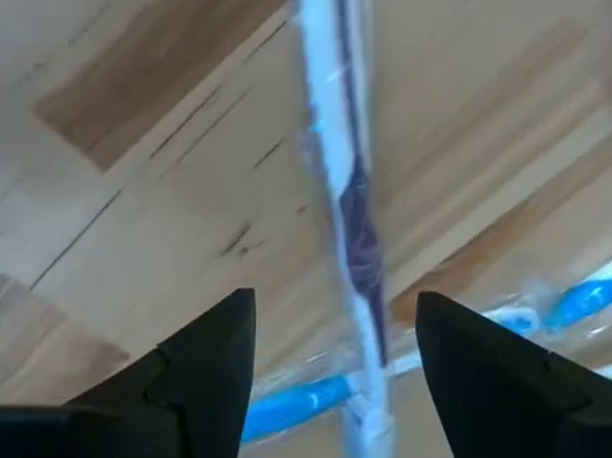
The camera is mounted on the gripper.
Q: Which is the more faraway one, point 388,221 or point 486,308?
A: point 486,308
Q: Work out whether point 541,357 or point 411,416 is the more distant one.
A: point 411,416
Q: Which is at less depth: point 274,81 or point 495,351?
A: point 495,351
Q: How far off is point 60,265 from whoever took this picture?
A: 11.8 centimeters
